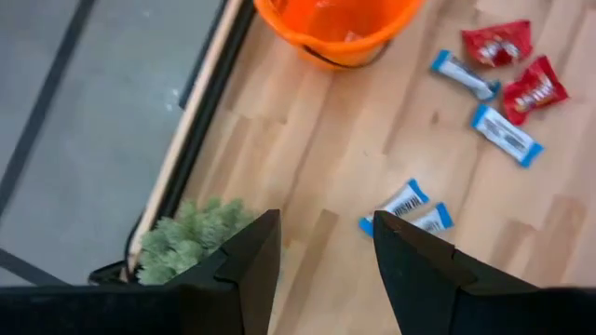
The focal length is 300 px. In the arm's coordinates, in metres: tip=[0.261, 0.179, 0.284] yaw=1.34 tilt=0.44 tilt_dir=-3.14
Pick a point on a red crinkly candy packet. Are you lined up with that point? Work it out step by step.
Red crinkly candy packet: at (497, 43)
Going straight down, the gripper lands at: (333, 202)
Error right in the picture ≈ 0.205 m
Error up in the picture ≈ 0.196 m
Picture right, in the arm's axes = (cos(yaw), sin(yaw)) = (cos(1.34), sin(1.34)) = (0.229, 0.973)
Picture up, in the arm's axes = (-sin(yaw), cos(yaw)) = (-0.973, 0.229)
Move = error right × picture right + error up × picture up = 0.205 × (0.229, 0.973) + 0.196 × (-0.973, 0.229) = (-0.144, 0.244) m
Target = tip + move = (0.261, 0.179) + (-0.144, 0.244) = (0.117, 0.423) m
Distance to move = √((-0.144)² + 0.244²) = 0.283 m
Lined up (within 0.02 m)? 0.283 ≥ 0.02, so no
